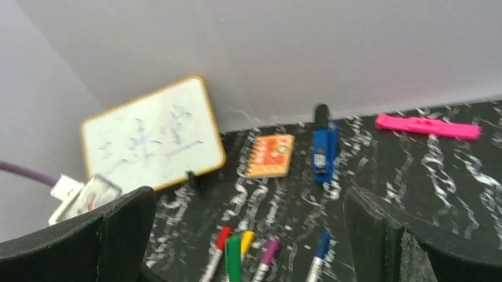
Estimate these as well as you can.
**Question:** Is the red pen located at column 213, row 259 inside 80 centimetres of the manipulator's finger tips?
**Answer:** Yes.

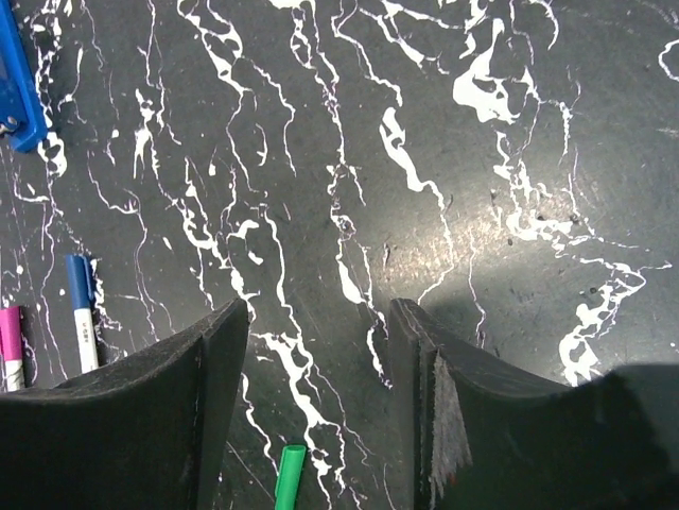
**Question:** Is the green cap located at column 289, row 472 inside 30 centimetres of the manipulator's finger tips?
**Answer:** Yes.

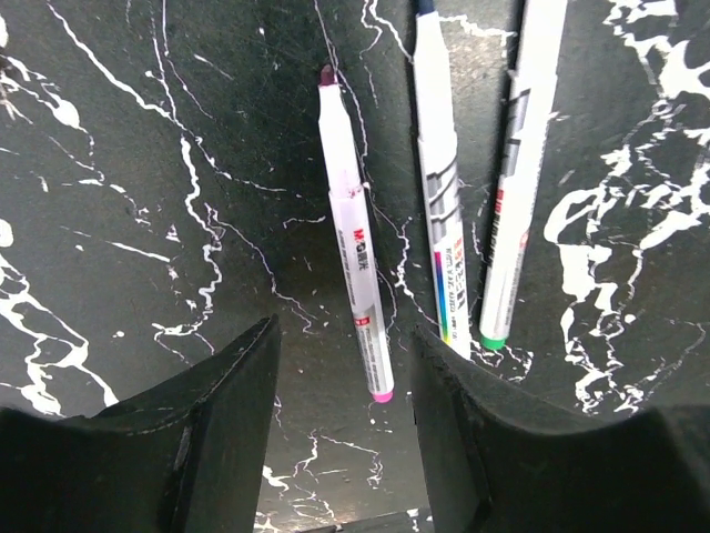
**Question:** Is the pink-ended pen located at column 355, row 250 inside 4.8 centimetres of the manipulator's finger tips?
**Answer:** Yes.

